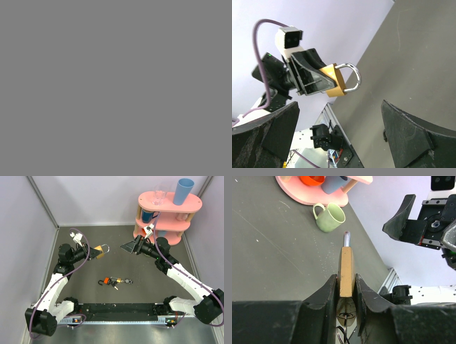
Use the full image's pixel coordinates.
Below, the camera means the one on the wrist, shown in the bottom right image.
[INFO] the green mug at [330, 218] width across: 11.4cm
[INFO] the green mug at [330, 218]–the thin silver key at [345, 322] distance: 43.4cm
